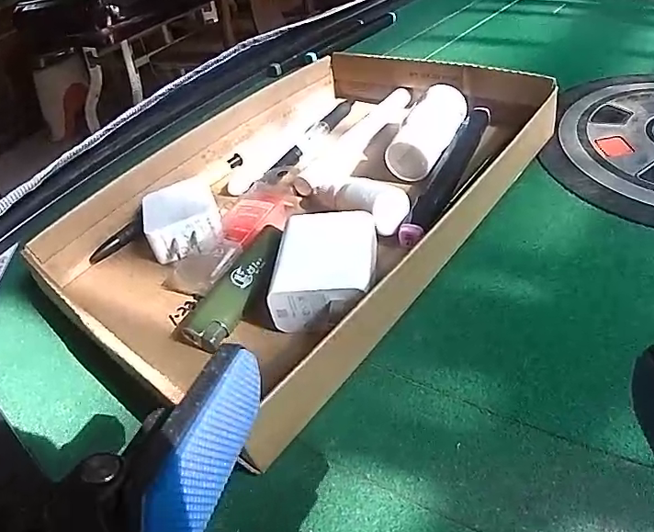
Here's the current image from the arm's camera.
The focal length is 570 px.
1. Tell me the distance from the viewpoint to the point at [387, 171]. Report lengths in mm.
Approx. 356 mm.
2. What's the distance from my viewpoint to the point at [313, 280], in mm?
Approx. 249 mm.
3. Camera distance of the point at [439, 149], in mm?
Approx. 335 mm.
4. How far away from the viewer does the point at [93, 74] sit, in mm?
Approx. 2261 mm.
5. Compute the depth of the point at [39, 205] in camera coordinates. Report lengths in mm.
Approx. 424 mm.
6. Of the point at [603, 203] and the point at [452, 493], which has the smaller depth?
The point at [452, 493].
